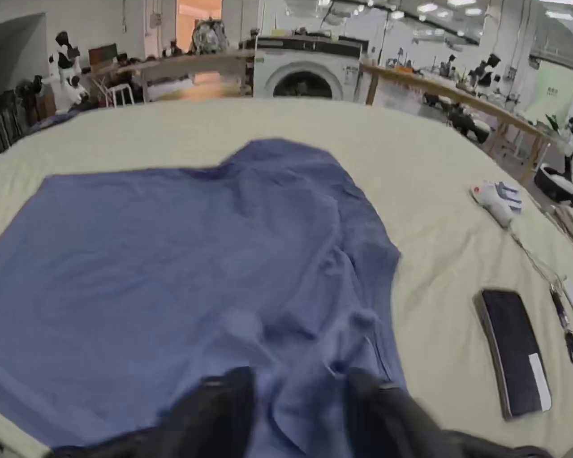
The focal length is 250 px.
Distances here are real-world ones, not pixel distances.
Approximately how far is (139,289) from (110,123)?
31.29 inches

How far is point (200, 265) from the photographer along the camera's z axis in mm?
263

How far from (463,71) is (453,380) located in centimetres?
742.5

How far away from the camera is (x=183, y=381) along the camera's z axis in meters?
0.169

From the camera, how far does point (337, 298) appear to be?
22.3cm

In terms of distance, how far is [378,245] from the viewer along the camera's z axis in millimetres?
276

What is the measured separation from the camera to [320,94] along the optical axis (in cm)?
137.7

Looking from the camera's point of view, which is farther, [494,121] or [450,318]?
[494,121]

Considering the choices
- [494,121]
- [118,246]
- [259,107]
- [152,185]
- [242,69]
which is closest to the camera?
[118,246]

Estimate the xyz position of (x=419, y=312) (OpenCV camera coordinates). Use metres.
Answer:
(0.138, 0.084, 0.231)

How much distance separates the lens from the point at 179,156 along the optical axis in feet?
1.540

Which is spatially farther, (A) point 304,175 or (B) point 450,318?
(A) point 304,175

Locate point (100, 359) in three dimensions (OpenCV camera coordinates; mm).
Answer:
(-173, 112, 171)

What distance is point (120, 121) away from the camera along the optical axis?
0.722 metres

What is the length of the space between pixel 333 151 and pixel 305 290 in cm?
37.1

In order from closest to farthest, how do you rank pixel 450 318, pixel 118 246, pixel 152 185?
pixel 450 318, pixel 118 246, pixel 152 185

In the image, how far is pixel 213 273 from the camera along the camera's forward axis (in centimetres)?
25.7

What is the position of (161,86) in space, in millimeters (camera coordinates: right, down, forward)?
(-1847, -2151, 3139)

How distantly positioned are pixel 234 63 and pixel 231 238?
152.5cm

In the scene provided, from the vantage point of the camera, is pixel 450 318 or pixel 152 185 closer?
pixel 450 318

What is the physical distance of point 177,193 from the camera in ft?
1.178

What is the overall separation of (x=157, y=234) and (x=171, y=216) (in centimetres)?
3.6

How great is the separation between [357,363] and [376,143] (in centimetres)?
55.1
